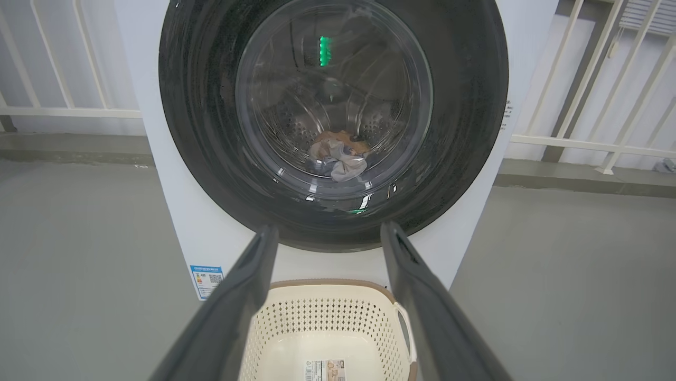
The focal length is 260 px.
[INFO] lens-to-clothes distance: 20.8 inches
